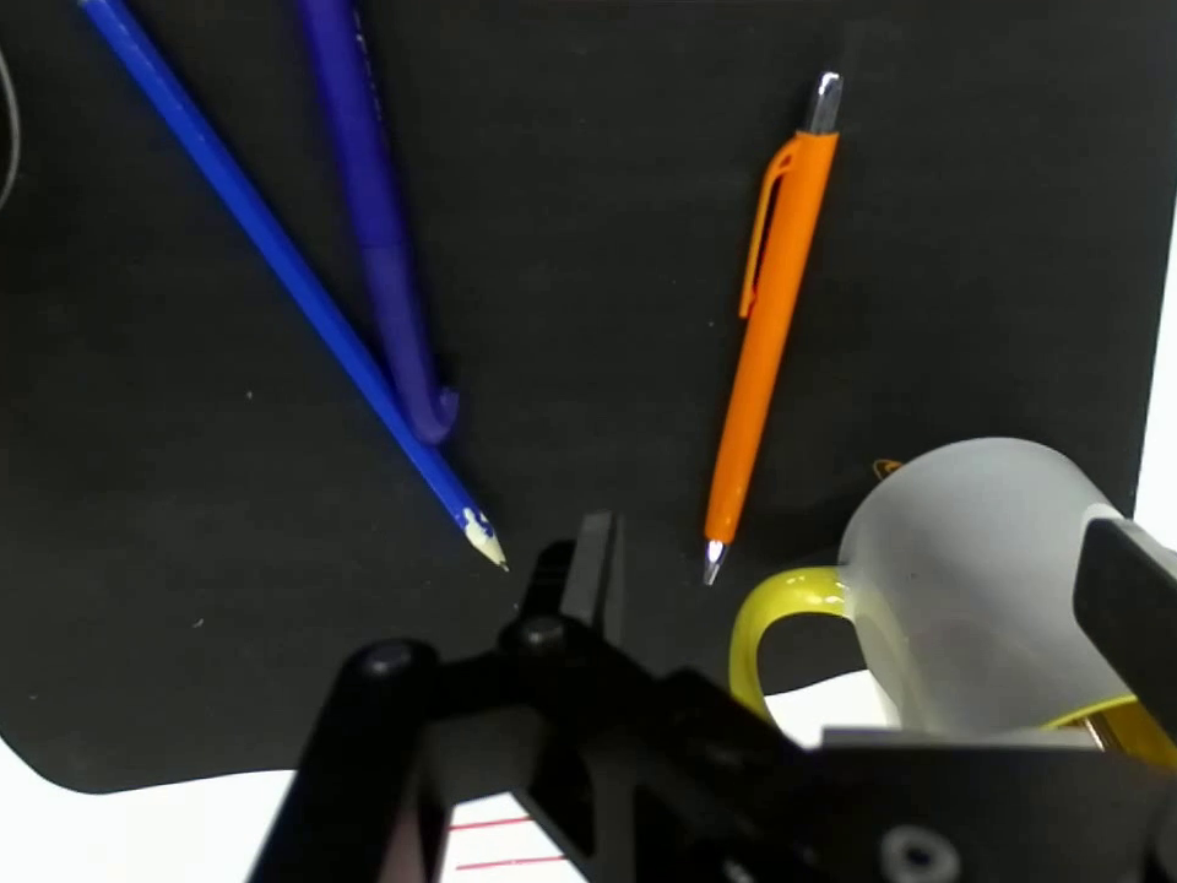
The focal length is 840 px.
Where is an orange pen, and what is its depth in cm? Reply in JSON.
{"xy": [801, 163], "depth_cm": 19.1}
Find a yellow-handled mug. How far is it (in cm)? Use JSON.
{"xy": [948, 584], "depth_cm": 21.2}
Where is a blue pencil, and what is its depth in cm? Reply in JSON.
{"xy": [223, 163], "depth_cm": 18.5}
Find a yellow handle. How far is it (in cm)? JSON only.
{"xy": [801, 590], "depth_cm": 25.5}
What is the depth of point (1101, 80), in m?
0.19
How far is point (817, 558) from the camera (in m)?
0.26
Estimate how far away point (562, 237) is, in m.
0.20
